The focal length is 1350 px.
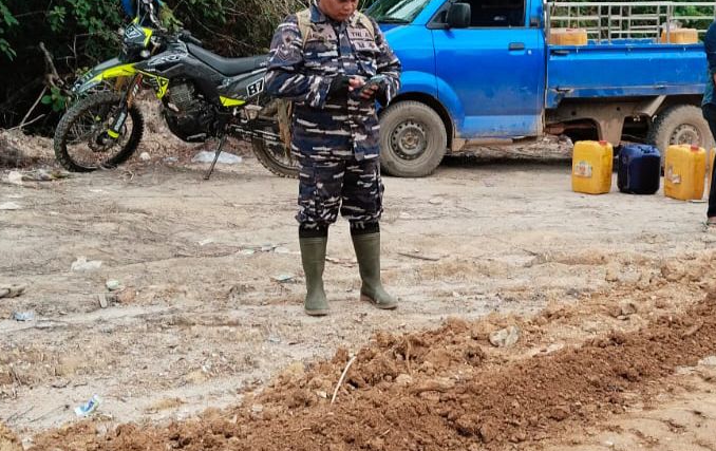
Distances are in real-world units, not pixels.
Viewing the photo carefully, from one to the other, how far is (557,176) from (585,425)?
25.3ft

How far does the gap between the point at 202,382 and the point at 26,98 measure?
1091 centimetres

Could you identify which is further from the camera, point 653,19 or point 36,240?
point 653,19

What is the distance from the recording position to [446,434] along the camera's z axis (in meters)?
5.14

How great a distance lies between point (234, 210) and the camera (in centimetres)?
1020

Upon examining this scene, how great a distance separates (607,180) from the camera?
453 inches

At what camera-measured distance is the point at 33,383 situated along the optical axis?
5828 mm

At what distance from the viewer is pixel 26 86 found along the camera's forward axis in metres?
15.8

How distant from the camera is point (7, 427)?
505 centimetres

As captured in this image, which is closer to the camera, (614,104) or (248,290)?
(248,290)

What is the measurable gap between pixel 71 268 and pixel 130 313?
117 cm

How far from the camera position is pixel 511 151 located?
14881mm

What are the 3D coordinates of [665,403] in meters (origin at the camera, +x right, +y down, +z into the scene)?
(1.30, 0.75, 5.61)

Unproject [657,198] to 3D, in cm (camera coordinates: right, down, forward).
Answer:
(251, -23, 1120)

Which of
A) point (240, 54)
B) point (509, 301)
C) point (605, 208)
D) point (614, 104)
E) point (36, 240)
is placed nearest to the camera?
point (509, 301)

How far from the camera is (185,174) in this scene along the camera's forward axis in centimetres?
1208

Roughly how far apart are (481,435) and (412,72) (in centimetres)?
722

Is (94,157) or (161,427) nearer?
(161,427)

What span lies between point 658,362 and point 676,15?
930cm

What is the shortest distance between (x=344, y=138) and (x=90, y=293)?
177 centimetres

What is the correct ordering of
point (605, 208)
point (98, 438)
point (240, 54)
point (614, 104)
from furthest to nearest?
point (240, 54) → point (614, 104) → point (605, 208) → point (98, 438)

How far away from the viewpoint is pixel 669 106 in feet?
42.8

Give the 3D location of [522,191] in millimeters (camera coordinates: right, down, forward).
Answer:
(1424, -293, 11671)
